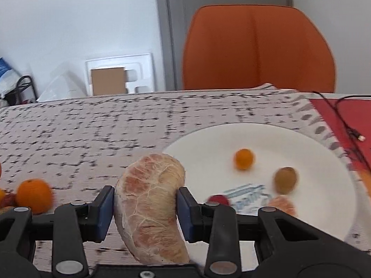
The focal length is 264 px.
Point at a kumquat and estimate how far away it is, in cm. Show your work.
Location: (244, 159)
Edges: (244, 148), (244, 171)
Size in pixels = 171 − 148 = 23 px
Actual size ≈ 2.6 cm
Depth = focal length × actual size / size in pixels = 264 × 2.6 / 23 = 29.8 cm
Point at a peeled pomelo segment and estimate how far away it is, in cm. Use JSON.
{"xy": [151, 206], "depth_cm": 12.1}
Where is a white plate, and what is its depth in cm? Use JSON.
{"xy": [326, 163], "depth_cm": 22.8}
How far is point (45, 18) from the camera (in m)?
1.654
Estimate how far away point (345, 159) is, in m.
0.252
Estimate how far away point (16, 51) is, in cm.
179.8
